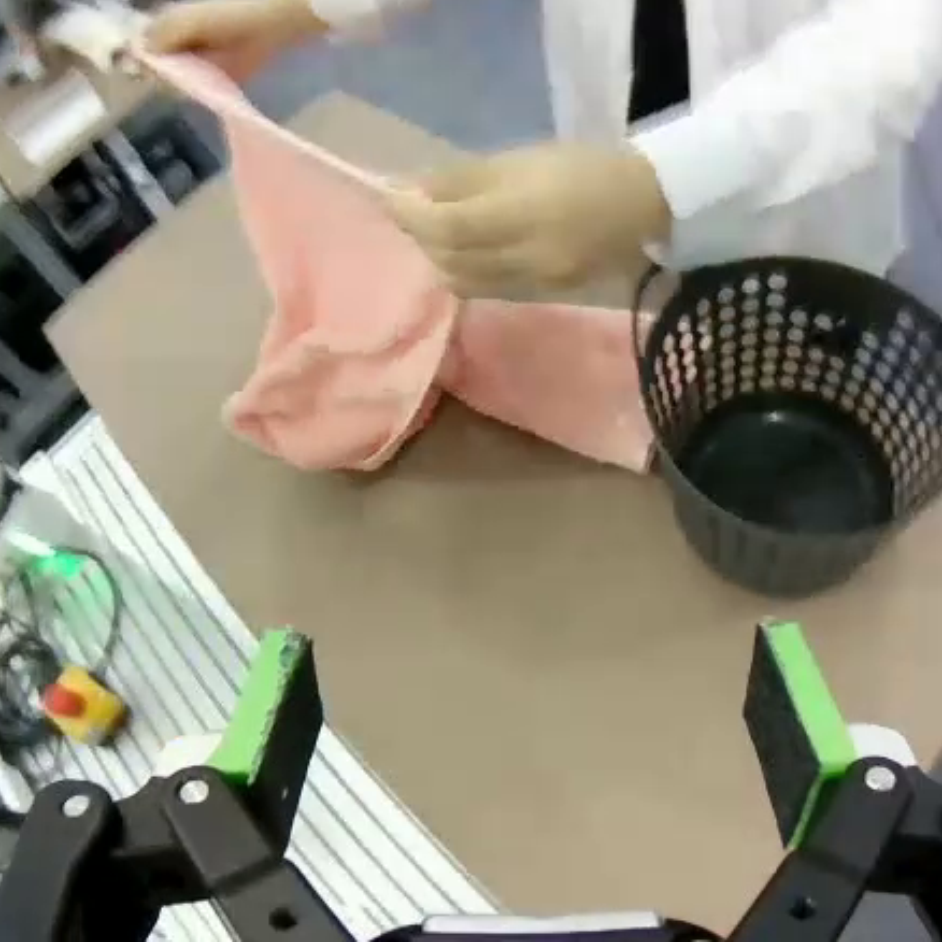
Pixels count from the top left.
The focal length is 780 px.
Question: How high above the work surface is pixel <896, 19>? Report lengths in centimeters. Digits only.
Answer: 38.7

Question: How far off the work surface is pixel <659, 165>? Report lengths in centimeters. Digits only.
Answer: 35.2

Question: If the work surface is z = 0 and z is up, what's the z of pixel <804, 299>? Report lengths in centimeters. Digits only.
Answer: 16.4

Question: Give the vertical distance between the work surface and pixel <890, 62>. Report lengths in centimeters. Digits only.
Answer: 36.8

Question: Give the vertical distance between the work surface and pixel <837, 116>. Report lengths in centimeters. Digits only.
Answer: 34.9

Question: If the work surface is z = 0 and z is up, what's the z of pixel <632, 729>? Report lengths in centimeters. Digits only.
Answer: 0.0

